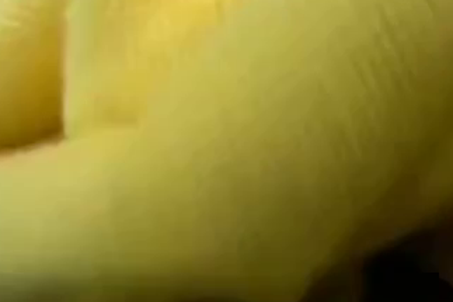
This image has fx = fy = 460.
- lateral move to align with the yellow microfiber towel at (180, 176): left: 2.6 centimeters
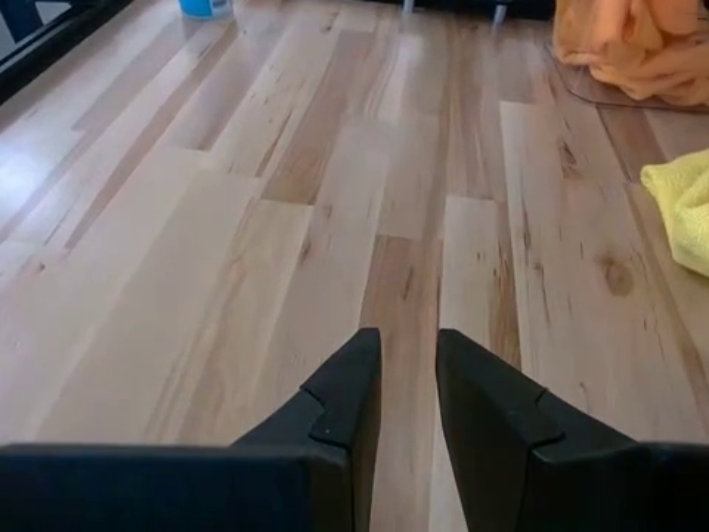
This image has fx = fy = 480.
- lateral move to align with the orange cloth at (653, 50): right: 23.4 centimeters
